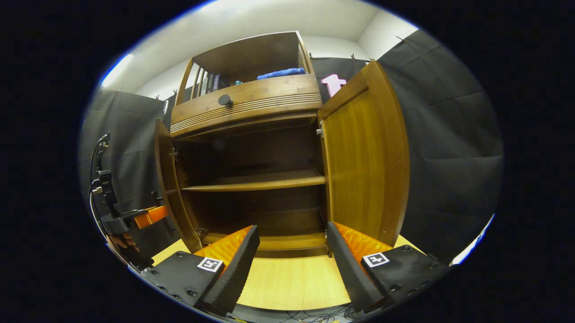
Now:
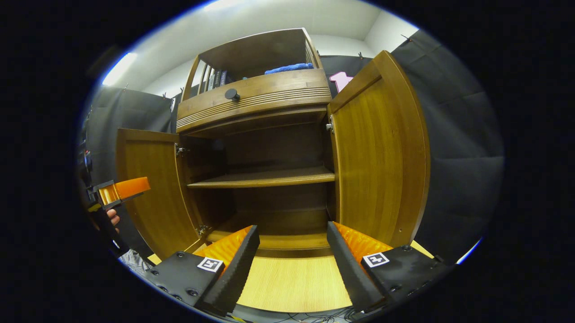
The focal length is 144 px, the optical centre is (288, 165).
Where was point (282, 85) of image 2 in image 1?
[274, 90]
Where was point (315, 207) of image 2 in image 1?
[307, 208]
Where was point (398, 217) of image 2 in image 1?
[382, 218]
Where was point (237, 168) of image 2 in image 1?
[231, 171]
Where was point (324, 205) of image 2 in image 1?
[316, 206]
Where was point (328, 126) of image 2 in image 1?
[318, 131]
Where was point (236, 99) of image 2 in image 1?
[229, 105]
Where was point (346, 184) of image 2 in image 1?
[335, 186]
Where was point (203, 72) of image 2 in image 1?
[196, 76]
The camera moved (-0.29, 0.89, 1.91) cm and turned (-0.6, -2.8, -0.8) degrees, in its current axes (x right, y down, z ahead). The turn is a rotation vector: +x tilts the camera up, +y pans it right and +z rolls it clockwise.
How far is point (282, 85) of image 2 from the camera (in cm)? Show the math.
In image 1: (274, 90)
Lens distortion: too large to triangulate
Depth by eye ≈ 40.8 cm
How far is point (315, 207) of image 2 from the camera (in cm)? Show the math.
In image 1: (307, 208)
Lens distortion: too large to triangulate
Depth by eye ≈ 86.4 cm
